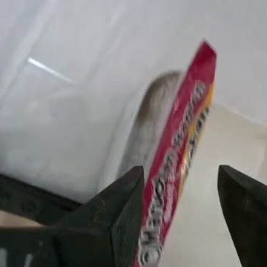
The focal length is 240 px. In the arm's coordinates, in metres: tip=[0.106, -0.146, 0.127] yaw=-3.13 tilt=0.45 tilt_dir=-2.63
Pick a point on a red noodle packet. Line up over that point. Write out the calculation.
Red noodle packet: at (176, 155)
Spot straight below the gripper: (159, 163)
Offset right in the picture: about 0.010 m
Offset up in the picture: about 0.004 m
Picture right, in the arm's axes = (cos(yaw), sin(yaw)) = (cos(-3.13), sin(-3.13)) = (-1.000, -0.012)
Picture up, in the arm's axes = (-sin(yaw), cos(yaw)) = (0.012, -1.000)
Move = offset right * picture right + offset up * picture up = 0.010 * (-1.000, -0.012) + 0.004 * (0.012, -1.000) = (-0.010, -0.004) m
Goal = tip + move = (0.106, -0.146) + (-0.010, -0.004) = (0.096, -0.150) m
Distance to move = sqrt((-0.010)^2 + (-0.004)^2) = 0.011 m
Already lined up (within 0.02 m)? 0.011 < 0.02, so yes
